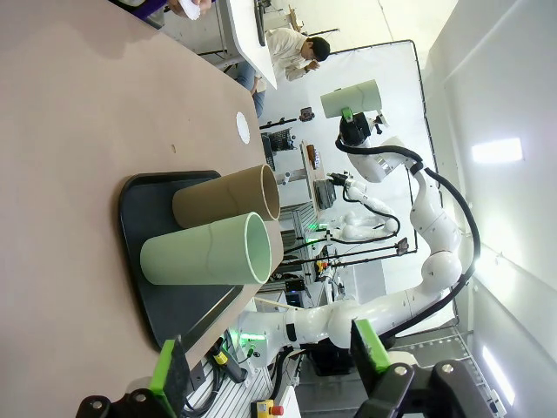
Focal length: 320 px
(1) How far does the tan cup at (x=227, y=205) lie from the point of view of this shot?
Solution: Roughly 44.4 cm.
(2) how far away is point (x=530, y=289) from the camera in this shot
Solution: I'd estimate 226.2 cm.
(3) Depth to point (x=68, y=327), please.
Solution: I'd say 25.5 cm.
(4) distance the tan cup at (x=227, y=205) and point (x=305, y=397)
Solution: 363.7 cm or so.
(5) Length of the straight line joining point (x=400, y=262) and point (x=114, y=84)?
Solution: Straight line: 337.5 cm.
